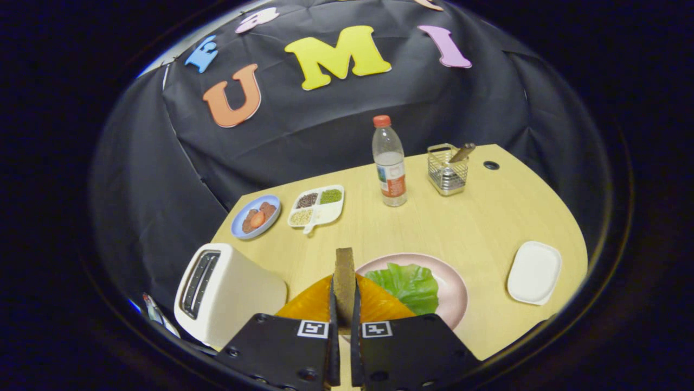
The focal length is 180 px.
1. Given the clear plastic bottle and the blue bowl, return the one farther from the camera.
The blue bowl.
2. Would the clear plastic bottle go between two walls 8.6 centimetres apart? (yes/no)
Yes.
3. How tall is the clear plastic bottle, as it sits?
21.8 centimetres.
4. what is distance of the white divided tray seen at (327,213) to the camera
43.7 centimetres.
